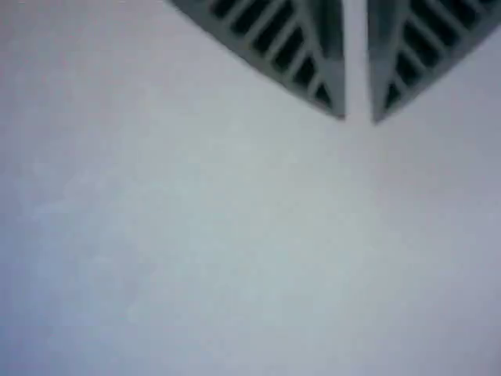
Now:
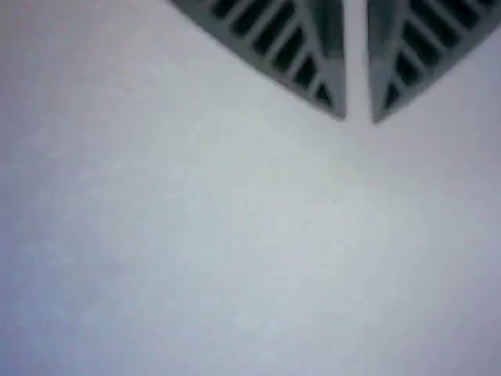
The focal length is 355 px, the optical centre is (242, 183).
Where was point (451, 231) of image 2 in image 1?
[414, 207]
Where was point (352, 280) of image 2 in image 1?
[341, 255]
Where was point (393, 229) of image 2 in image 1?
[368, 212]
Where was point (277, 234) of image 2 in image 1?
[281, 229]
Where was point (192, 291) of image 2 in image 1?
[225, 279]
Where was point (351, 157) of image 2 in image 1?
[330, 161]
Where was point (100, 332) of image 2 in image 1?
[165, 315]
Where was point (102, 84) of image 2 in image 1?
[137, 136]
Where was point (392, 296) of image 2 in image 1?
[373, 262]
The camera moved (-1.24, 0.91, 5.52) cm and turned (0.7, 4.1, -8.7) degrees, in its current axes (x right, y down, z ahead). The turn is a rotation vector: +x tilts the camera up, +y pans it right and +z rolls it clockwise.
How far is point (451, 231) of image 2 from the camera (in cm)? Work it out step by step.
Same point in image 1: (414, 207)
Lens distortion: small
With the camera's turn undone = (414, 207) rotated by (-0.7, -4.1, 8.7) degrees = (378, 234)
Parallax in x = 378 - 451 = -73 px
Pixels from centre = 378 - 242 = 136 px
Depth = (focal length * move right - pixels from centre * move ahead) / parallax = (355 * (-1.24) - 136 * 5.52) / (-73) = (-440.2 - 750.72) / (-73) = -1190.92 / (-73) = 16.3 cm
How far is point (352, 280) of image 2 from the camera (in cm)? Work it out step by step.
Same point in image 1: (341, 255)
Lens distortion: small
With the camera's turn undone = (341, 255) rotated by (-0.7, -4.1, 8.7) degrees = (302, 270)
Parallax in x = 302 - 352 = -50 px
Pixels from centre = 302 - 242 = 60 px
Depth = (focal length * move right - pixels from centre * move ahead) / parallax = (355 * (-1.24) - 60 * 5.52) / (-50) = (-440.2 - 331.2) / (-50) = -771.4 / (-50) = 15.4 cm
